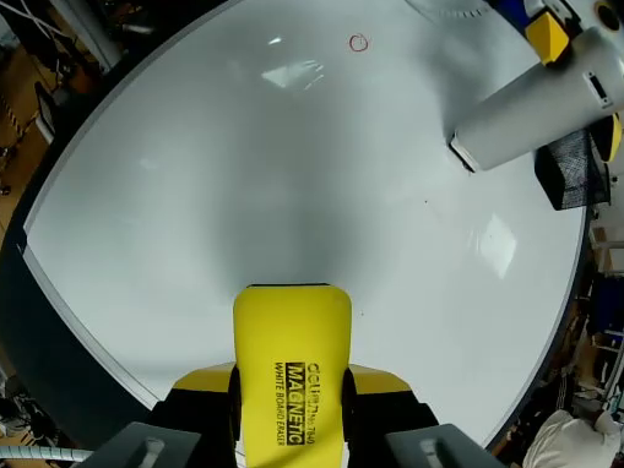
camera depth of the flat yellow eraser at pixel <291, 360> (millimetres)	90
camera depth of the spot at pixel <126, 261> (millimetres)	159
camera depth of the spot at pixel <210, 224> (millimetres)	172
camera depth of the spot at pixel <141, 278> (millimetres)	159
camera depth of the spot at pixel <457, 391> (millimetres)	188
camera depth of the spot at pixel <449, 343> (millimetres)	190
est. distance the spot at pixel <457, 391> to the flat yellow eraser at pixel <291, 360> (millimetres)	208
